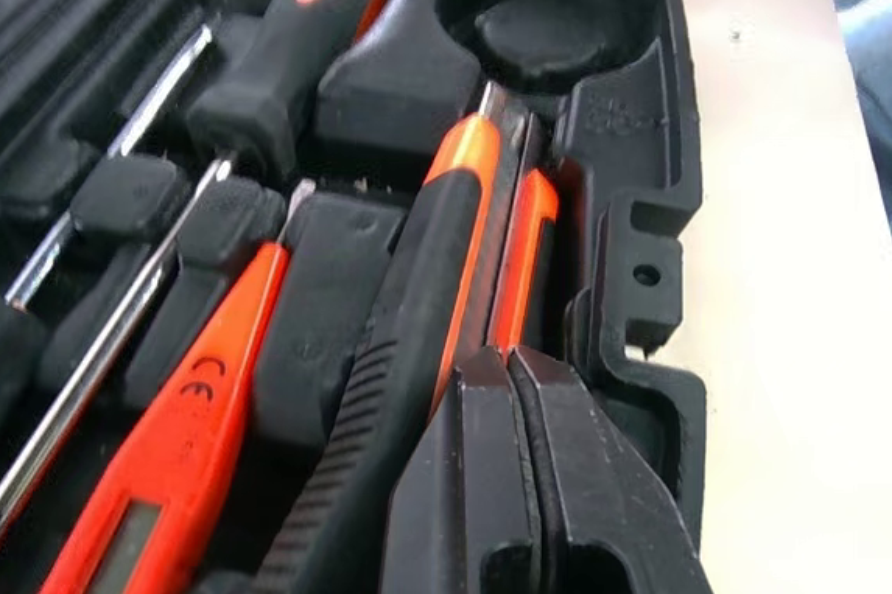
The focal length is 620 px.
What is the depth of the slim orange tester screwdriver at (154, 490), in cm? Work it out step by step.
Actual span ≈ 1.9 cm
Endpoints: (107, 465), (215, 523)
Apparent span = √((215 - 107)² + (523 - 465)²) = 123 px
Distance = focal length × actual span / apparent span = 620 × 1.9 / 123 = 9.6 cm
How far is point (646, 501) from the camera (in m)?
0.062
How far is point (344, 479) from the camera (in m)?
0.083
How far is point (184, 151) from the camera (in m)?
0.143
